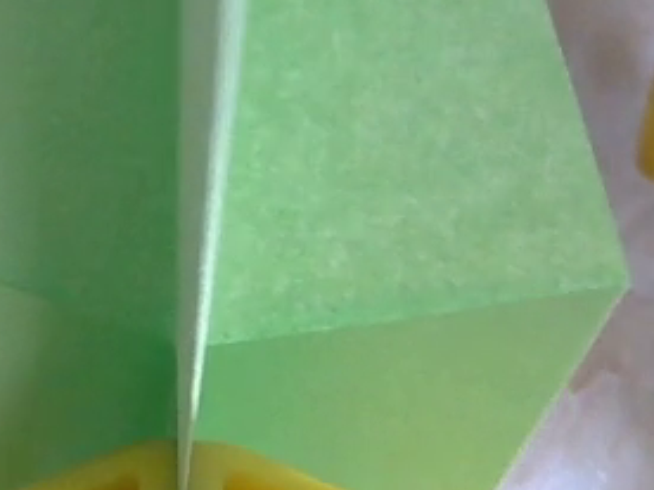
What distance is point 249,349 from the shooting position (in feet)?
0.278

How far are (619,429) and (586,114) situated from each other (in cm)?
10.2

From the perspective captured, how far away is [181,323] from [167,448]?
16 millimetres

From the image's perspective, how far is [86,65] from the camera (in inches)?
3.16

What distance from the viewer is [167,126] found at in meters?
0.081

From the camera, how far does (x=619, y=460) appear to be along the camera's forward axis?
1.002 feet

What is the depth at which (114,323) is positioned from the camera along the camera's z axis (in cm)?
7.9

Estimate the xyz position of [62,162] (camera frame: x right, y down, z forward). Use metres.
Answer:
(-0.023, -0.007, 0.079)

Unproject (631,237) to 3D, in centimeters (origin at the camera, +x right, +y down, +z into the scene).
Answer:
(8.7, -0.3, 28.7)

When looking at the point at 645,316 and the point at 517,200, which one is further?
the point at 645,316

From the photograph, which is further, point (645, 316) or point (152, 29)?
point (645, 316)

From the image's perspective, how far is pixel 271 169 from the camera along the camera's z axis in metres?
0.085

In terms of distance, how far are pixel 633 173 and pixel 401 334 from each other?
0.210m

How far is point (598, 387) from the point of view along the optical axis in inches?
11.24

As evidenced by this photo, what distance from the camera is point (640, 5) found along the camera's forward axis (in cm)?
27.0

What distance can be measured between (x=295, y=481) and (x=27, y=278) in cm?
2.9

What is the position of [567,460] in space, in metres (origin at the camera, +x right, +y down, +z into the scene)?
(0.065, 0.059, 0.278)

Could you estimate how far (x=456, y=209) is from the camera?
0.091 metres

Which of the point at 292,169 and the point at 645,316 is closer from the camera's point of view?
the point at 292,169

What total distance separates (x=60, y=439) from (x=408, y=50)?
51 millimetres
